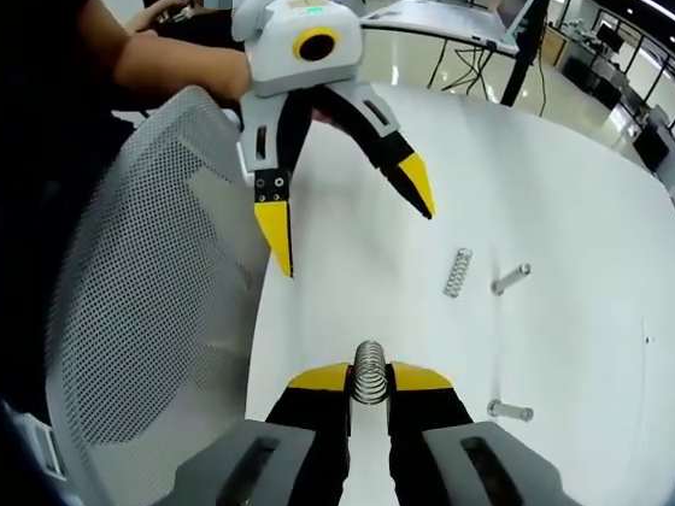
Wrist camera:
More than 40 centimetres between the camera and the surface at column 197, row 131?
nope
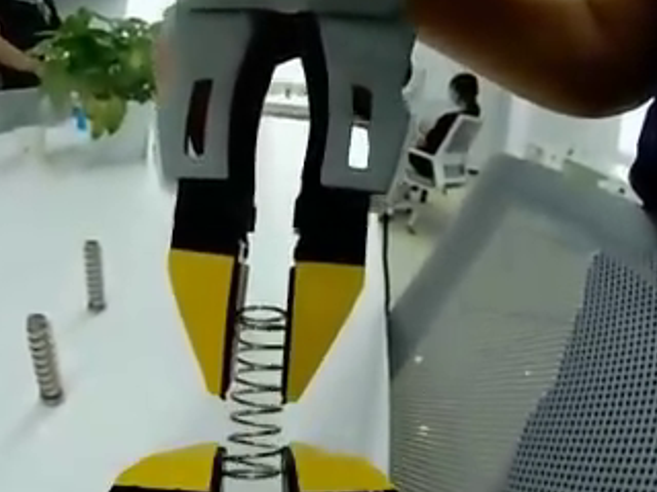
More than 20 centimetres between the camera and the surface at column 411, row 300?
yep
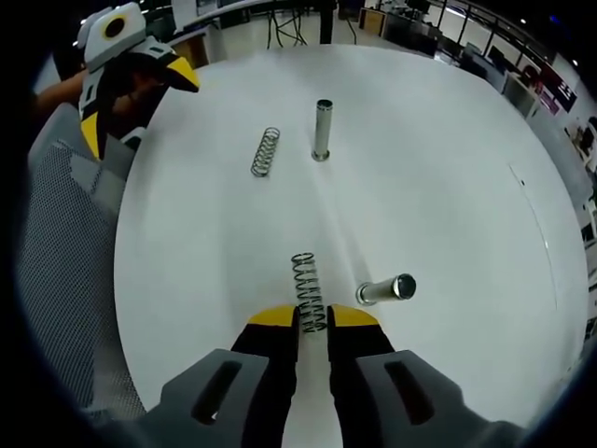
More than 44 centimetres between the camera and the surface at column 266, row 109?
nope
